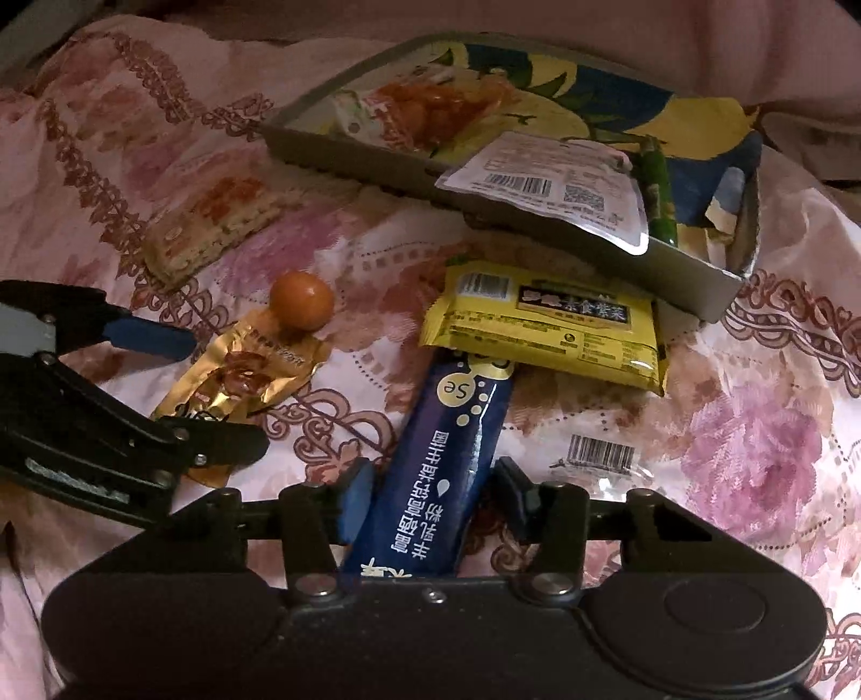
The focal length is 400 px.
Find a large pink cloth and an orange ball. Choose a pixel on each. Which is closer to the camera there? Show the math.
Large pink cloth: at (145, 110), depth ≈ 32.0 cm
Orange ball: at (300, 297), depth ≈ 18.8 cm
Comparison: 18.8 < 32.0
Closer to the camera: orange ball
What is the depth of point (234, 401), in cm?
17.3
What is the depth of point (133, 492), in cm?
10.0
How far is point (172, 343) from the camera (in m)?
0.188
